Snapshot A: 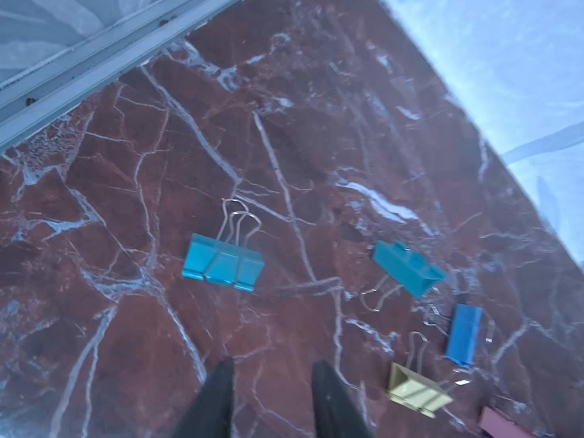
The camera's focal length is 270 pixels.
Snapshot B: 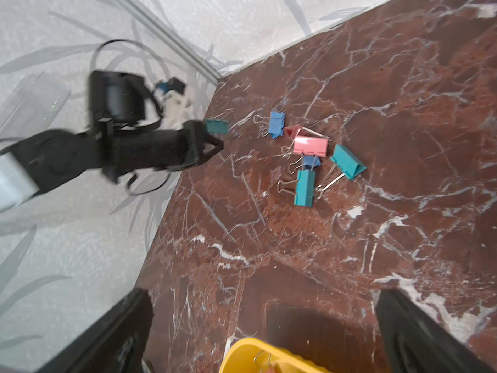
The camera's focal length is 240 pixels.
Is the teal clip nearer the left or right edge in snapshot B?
Right.

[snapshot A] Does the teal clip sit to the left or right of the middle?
Right.

